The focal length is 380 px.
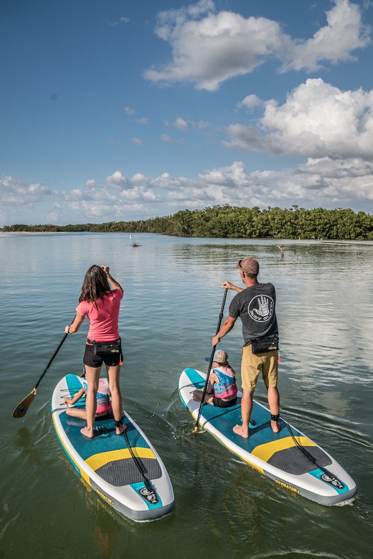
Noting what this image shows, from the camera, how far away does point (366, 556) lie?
15.1ft

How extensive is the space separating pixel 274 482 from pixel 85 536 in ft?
9.16

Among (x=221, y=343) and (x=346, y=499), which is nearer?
(x=346, y=499)

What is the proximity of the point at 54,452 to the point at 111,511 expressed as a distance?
1884 mm

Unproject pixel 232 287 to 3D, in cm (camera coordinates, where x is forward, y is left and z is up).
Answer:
(686, -82, -14)

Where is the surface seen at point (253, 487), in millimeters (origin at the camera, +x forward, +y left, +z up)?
(5768, -995, -3098)

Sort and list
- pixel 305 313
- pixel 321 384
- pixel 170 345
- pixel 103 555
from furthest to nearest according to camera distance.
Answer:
pixel 305 313, pixel 170 345, pixel 321 384, pixel 103 555

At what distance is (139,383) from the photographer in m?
9.88

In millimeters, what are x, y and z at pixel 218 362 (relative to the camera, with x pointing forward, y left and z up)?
(7725, -645, -1666)

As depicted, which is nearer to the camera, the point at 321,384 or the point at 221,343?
the point at 321,384

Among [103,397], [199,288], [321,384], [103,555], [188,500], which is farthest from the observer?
[199,288]

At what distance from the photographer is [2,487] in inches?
229

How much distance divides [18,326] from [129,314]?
15.9 ft

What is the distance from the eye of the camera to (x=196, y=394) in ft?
26.9

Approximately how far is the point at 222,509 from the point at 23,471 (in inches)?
128

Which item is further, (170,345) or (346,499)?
(170,345)

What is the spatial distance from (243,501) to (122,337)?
9141mm

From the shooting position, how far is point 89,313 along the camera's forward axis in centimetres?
597

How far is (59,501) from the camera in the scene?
18.1 feet

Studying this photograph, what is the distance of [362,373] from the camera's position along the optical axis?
1054cm

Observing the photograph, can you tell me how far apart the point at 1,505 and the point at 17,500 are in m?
0.21

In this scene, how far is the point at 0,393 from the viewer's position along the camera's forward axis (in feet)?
29.7

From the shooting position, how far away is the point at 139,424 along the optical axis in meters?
7.67
